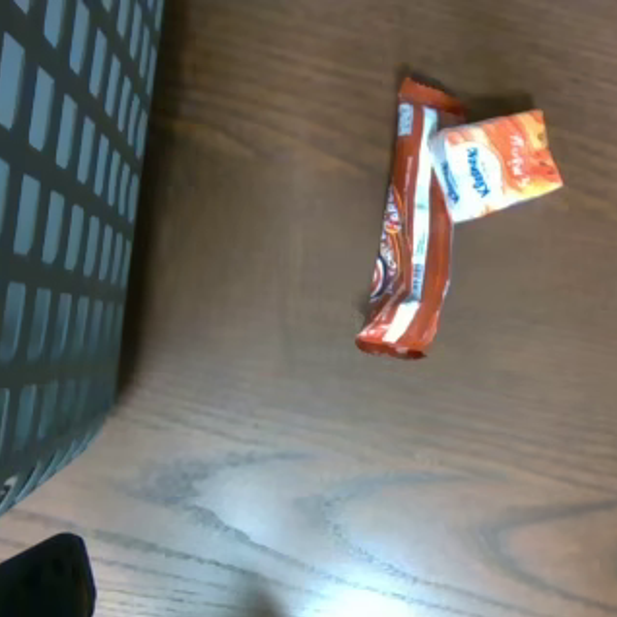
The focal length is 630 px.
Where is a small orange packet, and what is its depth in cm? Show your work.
Pixel: (414, 249)
Edges: (395, 355), (441, 91)
Span in the image = sqrt((441 - 395)^2 + (355 - 91)^2) = 268 px
True span ≈ 16.8 cm
Distance = focal length * true span / span in the image = 630 * 16.8 / 268 = 39.5 cm
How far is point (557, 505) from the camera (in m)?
0.416
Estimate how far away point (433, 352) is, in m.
0.410
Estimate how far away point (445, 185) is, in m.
0.364
